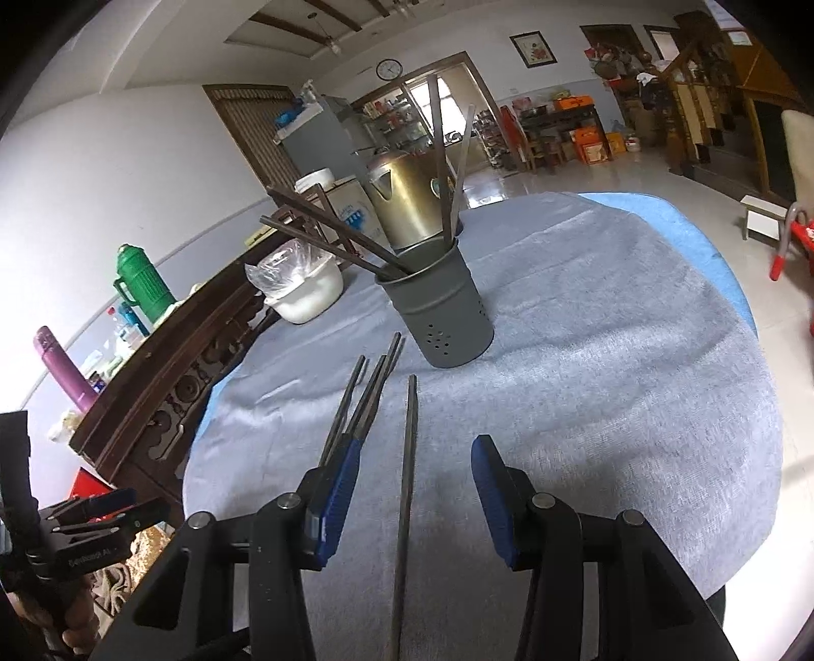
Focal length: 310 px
Tell me how wide the grey perforated utensil holder is. (Unit: cm) Leave out the unit. Answer: 6.7
How long is it, the grey perforated utensil holder? (Unit: cm) Leave out the unit. Answer: 12.1
The grey perforated utensil holder or the kettle at (405,200): which one is farther away from the camera? Answer: kettle
